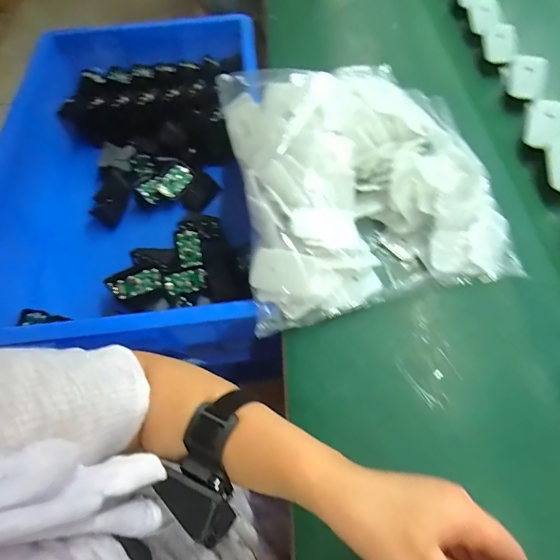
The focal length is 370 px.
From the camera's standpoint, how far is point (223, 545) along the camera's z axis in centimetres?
35.6

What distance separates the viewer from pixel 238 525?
386mm

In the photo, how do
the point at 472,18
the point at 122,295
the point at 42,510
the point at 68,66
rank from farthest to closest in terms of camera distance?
the point at 68,66, the point at 472,18, the point at 122,295, the point at 42,510

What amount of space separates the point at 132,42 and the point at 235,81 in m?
0.304

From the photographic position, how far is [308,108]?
1.430 feet

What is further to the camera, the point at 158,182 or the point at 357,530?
the point at 158,182

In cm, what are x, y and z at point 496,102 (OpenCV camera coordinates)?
(31.0, -25.5, 53.4)

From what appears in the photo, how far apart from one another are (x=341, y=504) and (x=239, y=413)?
9.1cm

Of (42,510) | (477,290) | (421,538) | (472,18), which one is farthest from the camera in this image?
(472,18)

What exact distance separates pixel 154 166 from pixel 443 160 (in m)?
0.472

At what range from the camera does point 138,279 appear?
50.8cm

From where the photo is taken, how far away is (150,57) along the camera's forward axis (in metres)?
0.712

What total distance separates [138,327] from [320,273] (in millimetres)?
198

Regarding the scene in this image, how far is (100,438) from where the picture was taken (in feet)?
0.803

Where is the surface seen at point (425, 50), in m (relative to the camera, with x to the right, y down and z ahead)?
(0.258, -0.407, 0.662)

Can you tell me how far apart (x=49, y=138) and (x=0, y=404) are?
522mm

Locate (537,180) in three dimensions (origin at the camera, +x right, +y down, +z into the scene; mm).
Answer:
(321, -124, 465)

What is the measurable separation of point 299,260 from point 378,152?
0.539 ft

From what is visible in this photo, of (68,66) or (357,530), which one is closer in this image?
(357,530)

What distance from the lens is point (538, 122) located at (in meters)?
0.471

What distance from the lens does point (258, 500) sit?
424 mm

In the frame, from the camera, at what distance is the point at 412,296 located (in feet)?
1.266

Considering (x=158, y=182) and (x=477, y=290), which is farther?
(x=158, y=182)
